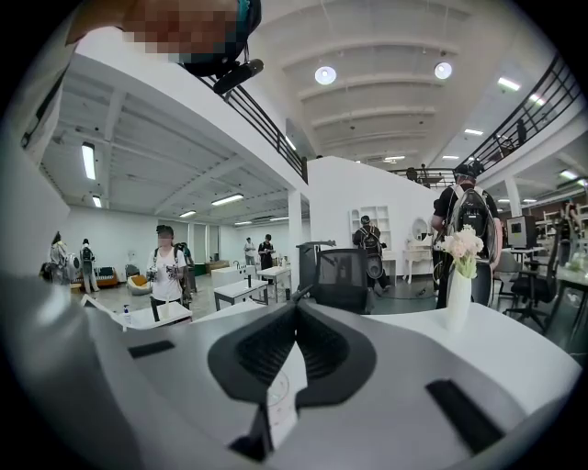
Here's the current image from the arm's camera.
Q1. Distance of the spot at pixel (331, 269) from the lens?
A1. roughly 129 cm

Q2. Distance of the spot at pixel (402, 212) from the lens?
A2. roughly 316 cm

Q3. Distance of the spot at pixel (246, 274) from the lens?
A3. roughly 499 cm

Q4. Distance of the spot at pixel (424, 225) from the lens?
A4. roughly 298 cm

